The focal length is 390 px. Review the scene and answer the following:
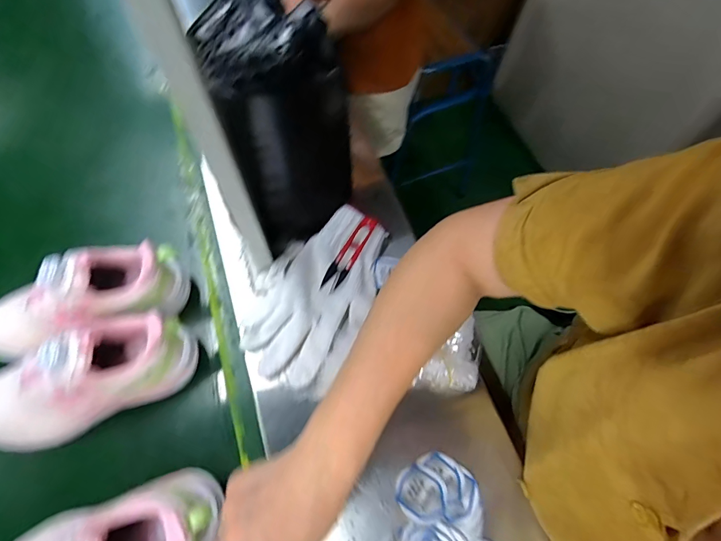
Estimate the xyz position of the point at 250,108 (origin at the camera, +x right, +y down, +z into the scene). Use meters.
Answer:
(-0.107, -0.157, 0.367)

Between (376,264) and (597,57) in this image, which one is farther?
(597,57)

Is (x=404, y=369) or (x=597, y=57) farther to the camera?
(x=597, y=57)

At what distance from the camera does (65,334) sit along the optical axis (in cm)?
35.8

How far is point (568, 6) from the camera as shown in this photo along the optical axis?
1.15 metres

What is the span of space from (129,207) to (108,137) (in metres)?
0.12

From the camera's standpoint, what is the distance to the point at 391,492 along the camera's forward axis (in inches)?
15.05

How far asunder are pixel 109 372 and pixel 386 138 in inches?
29.16

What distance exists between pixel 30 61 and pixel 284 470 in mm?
774

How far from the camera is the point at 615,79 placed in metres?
1.39

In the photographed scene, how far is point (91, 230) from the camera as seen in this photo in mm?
517

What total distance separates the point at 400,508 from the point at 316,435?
0.14 m

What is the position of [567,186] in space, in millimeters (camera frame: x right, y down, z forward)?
(136, -56, 259)

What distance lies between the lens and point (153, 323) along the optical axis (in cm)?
37.3

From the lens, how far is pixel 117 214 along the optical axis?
0.52m

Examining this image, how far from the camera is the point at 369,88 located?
756mm

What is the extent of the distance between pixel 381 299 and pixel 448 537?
0.743ft

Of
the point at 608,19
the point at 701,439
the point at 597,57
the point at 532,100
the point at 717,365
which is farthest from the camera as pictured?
the point at 532,100

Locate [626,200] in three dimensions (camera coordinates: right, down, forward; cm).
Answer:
(14.5, -3.9, 21.7)

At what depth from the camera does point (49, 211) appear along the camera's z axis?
0.53m

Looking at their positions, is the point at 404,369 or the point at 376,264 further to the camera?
the point at 376,264

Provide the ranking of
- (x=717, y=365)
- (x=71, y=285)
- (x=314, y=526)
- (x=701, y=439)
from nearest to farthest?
(x=717, y=365), (x=701, y=439), (x=314, y=526), (x=71, y=285)

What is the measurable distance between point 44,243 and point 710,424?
69.3 cm
